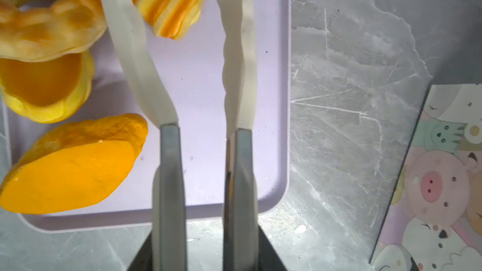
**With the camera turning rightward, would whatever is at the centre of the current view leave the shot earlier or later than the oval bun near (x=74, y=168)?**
later

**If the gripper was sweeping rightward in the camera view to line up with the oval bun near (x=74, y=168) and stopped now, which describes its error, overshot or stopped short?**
overshot

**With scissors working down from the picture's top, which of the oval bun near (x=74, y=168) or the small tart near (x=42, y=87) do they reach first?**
the small tart

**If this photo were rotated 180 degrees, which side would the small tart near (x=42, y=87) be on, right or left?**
right

